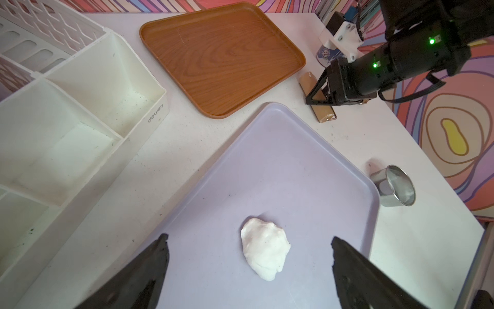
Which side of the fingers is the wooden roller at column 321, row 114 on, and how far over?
The left-right offset of the wooden roller at column 321, row 114 with respect to the end effector is 154mm to the right.
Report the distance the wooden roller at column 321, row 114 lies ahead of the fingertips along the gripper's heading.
Measured along the approach axis, the fingertips are short of the wooden roller at column 321, row 114 by 290mm.
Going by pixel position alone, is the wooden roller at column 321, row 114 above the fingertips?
Yes.
